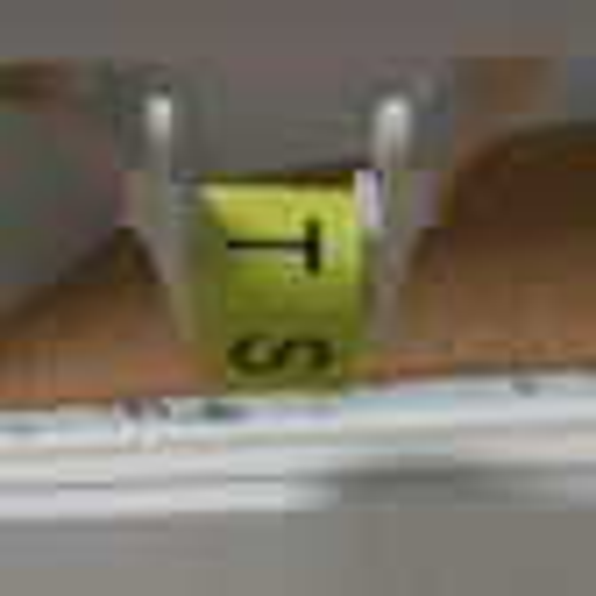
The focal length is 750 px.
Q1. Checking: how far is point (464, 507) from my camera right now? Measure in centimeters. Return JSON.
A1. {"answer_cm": 21.0}

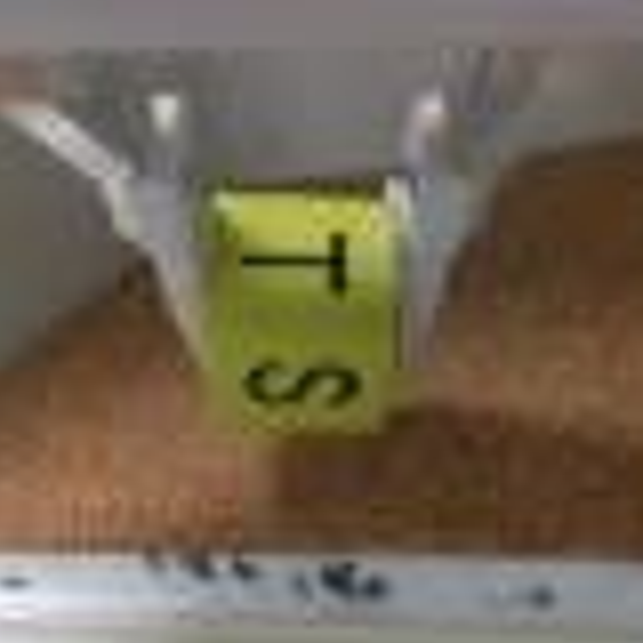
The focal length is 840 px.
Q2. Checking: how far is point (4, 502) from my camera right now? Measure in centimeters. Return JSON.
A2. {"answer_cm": 21.2}

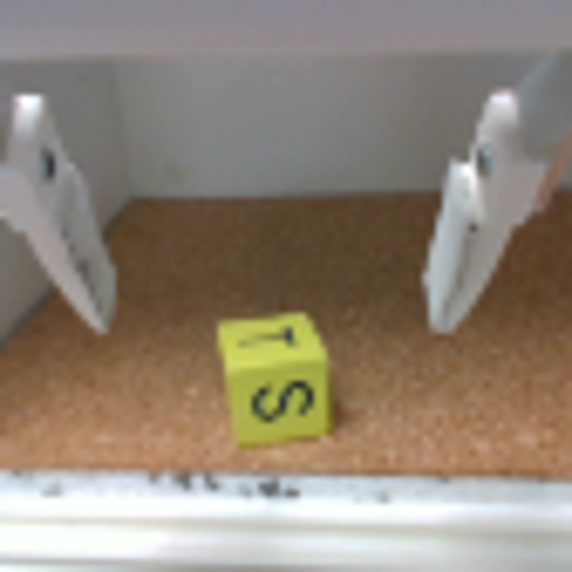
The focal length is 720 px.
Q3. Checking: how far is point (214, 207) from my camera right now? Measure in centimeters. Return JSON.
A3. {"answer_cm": 51.5}

